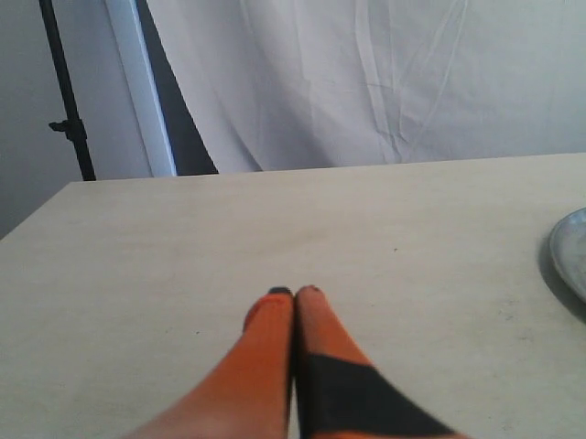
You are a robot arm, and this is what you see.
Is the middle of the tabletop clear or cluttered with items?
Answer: The middle of the tabletop is clear of items.
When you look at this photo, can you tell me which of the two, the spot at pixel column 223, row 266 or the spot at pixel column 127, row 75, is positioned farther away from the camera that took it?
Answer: I think the spot at pixel column 127, row 75.
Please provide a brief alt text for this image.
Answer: Robot gripper over a pale table with a grey dish
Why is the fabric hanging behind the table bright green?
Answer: The fabric hanging behind the table is not green; it is white or pale grey.
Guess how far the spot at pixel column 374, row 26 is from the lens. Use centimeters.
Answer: Its depth is about 73.3 cm.
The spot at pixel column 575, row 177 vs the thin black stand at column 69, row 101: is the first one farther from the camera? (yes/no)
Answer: No
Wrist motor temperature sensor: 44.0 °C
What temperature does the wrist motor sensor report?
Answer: 44.0 °C
